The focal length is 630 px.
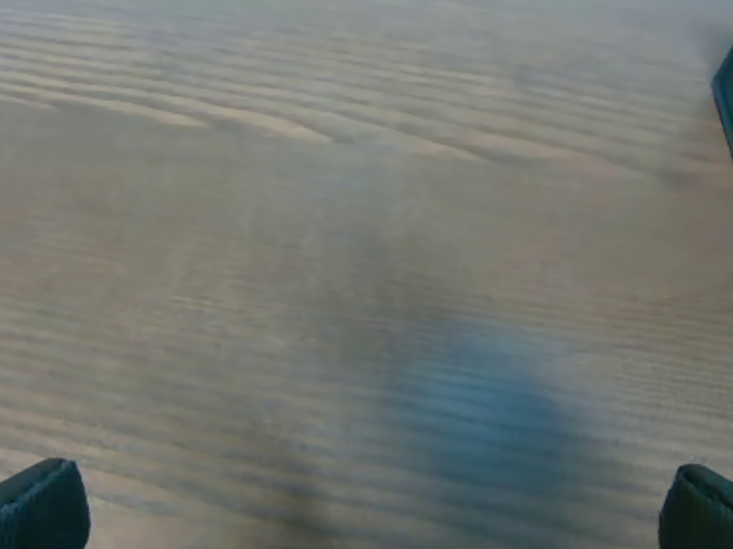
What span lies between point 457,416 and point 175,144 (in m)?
0.18

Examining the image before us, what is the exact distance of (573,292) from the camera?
0.847 ft

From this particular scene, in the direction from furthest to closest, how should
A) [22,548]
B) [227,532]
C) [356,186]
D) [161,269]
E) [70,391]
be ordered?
[356,186] > [161,269] > [70,391] > [227,532] > [22,548]

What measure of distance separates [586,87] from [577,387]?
189 millimetres

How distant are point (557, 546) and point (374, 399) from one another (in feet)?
0.25

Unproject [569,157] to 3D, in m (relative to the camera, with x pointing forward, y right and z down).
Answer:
(0.308, 0.100, -0.058)

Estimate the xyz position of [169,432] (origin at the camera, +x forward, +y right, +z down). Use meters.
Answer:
(0.213, -0.067, 0.053)

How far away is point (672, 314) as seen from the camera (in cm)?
25.4

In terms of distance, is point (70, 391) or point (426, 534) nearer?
point (426, 534)

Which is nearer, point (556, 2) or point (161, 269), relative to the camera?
point (161, 269)

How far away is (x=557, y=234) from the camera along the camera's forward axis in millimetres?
277

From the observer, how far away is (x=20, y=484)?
82mm

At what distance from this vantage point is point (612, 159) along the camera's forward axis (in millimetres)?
310

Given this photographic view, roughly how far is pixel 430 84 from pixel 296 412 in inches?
7.88

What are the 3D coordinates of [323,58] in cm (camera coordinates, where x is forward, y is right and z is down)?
(34.5, -2.3, -11.9)

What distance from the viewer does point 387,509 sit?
0.20 meters

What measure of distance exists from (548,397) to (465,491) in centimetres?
4.9

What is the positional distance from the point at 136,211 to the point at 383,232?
10.7cm

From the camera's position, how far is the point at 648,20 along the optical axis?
15.40 inches

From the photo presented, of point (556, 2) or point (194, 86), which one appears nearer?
point (194, 86)

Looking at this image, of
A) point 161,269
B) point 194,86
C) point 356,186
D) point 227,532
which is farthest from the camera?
point 194,86

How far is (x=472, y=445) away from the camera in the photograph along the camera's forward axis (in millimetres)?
216

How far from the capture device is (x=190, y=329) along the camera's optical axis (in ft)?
0.78
